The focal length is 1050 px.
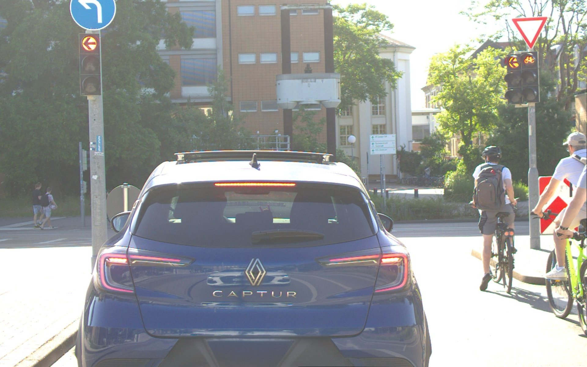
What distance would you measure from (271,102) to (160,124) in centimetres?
1943

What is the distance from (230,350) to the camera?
4.78 m

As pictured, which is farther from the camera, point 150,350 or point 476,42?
point 476,42

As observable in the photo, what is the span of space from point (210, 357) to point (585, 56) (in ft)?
225

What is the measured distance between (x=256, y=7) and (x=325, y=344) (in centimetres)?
7641

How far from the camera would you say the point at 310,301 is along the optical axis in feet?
16.1

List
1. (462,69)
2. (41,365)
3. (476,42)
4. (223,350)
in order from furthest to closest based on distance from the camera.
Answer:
(462,69) > (476,42) > (41,365) > (223,350)

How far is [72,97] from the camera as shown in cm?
5257

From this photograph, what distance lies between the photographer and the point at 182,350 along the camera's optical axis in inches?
192

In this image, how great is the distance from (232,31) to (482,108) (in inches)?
772

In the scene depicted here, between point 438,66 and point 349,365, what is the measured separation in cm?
7575

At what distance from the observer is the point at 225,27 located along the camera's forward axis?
7960 cm

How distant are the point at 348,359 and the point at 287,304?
379 millimetres

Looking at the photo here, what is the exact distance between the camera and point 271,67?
79518 millimetres

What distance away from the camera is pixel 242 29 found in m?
79.4

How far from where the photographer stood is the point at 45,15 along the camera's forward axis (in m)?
50.0

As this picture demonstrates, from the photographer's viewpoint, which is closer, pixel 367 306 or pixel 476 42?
pixel 367 306

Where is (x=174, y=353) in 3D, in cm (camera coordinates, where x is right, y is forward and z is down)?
(-54, 484, 80)

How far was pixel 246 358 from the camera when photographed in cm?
487

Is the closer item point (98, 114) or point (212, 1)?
point (98, 114)

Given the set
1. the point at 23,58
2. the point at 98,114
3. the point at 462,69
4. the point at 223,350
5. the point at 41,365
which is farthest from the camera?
the point at 462,69

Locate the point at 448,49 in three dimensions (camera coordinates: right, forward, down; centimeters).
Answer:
(1168, 7788, -963)

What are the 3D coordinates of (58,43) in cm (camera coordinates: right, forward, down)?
(-1117, 5029, -651)
